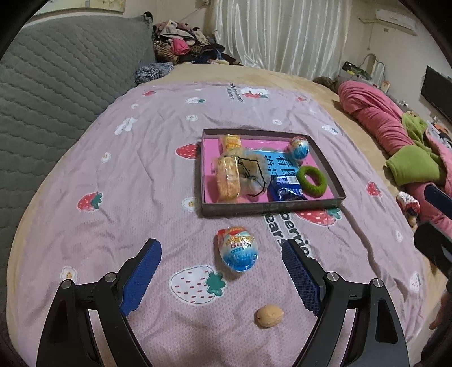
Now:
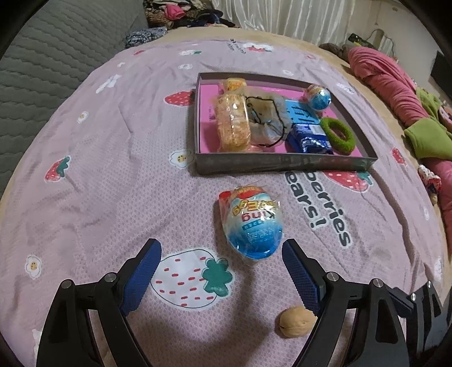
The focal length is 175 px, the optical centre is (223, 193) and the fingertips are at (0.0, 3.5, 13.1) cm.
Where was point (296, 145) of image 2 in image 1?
[274, 194]
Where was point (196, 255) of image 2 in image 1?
[202, 269]
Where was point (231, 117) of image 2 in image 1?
[227, 176]
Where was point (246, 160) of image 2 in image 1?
[237, 207]
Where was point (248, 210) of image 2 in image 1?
[235, 241]
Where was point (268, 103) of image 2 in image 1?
[254, 163]
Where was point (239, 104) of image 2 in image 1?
[233, 166]
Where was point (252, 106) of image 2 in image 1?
[243, 164]
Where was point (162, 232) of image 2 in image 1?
[179, 255]
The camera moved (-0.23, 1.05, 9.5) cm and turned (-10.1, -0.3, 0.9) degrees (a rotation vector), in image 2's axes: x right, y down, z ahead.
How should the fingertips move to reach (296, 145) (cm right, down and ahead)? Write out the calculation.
Match in image 1: (274, 194)
Lens distortion: too large to triangulate
Depth by eye ≈ 22.1 cm
Right of the camera ≈ 10.1 cm
Down from the camera ≈ -6.6 cm
Offset = (right, down, depth) - fingertips = (10.1, -6.6, 22.1) - (0.0, 3.5, 13.1) = (10.1, -10.1, 9.0) cm
Would closing now pinch that exact spot? no
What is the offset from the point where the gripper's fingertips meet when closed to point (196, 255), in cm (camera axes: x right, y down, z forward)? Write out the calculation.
Match in image 1: (202, 269)
Lens distortion: too large to triangulate
Depth by eye ≈ 15.5 cm
Right of the camera ≈ -2.5 cm
Down from the camera ≈ 5.8 cm
Offset = (right, down, depth) - fingertips = (-2.5, 5.8, 15.5) - (0.0, 3.5, 13.1) = (-2.5, 2.3, 2.4) cm
Would closing now pinch that exact spot? no
